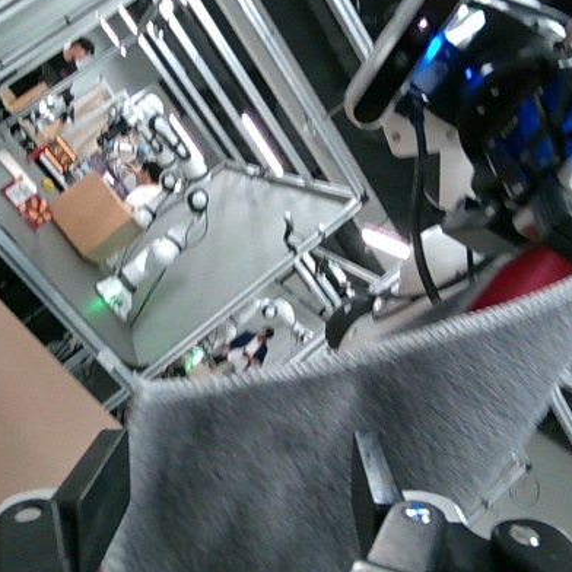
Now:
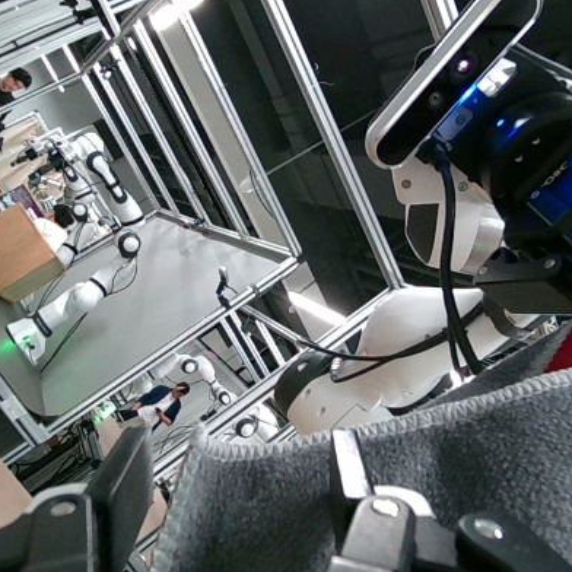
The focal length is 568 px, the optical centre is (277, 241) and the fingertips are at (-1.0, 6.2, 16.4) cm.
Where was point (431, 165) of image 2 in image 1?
[409, 120]
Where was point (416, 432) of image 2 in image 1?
[344, 371]
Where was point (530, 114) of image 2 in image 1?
[492, 64]
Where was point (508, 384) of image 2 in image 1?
[428, 327]
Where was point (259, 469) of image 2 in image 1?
[200, 407]
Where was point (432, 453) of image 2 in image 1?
[357, 389]
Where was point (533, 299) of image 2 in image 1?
[482, 244]
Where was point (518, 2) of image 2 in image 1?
out of view
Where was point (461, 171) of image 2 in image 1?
[445, 120]
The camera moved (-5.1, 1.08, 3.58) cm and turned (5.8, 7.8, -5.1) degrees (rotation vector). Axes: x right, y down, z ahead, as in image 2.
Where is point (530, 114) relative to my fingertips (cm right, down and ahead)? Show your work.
Match in image 1: (492, 64)
Lens distortion: small
Corrected for the turn = (492, 64) rotated by (-5.8, -7.8, 5.1) degrees = (415, 146)
Parallax in x = 415 - 530 = -115 px
Pixels from centre = 415 - 277 = 138 px
Depth = (focal length * move right - pixels from centre * move ahead) / parallax = (568 * (-5.1) - 138 * 3.58) / (-115) = (-2896.8 - 494.04) / (-115) = -3390.84 / (-115) = 29.5 cm
Right of the camera: about 13.3 cm
Down from the camera: about -6.6 cm
From the fingertips = (right, down, depth) - fingertips = (13.3, -6.6, 29.5) - (-1.0, 6.2, 16.4) = (14.3, -12.8, 13.1) cm
Would closing now pinch that exact spot? no
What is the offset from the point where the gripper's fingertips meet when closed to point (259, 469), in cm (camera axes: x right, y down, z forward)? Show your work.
Match in image 1: (200, 407)
Lens distortion: small
Corrected for the turn = (200, 407) rotated by (-5.8, -7.8, 5.1) degrees = (97, 466)
Parallax in x = 97 - 259 = -162 px
Pixels from centre = 97 - 277 = -180 px
Depth = (focal length * move right - pixels from centre * move ahead) / parallax = (568 * (-5.1) - (-180) * 3.58) / (-162) = (-2896.8 - (-644.4)) / (-162) = -2252.4 / (-162) = 13.9 cm
Right of the camera = (x - centre x) * depth / focal length = (259 - 277) * 13.9 / 568 = -0.4 cm
Down from the camera = (y - centre y) * depth / focal length = (469 - 241) * 13.9 / 568 = 5.6 cm
From the fingertips = (right, down, depth) - fingertips = (-0.4, 5.6, 13.9) - (-1.0, 6.2, 16.4) = (0.6, -0.6, -2.5) cm
Would closing now pinch that exact spot? yes
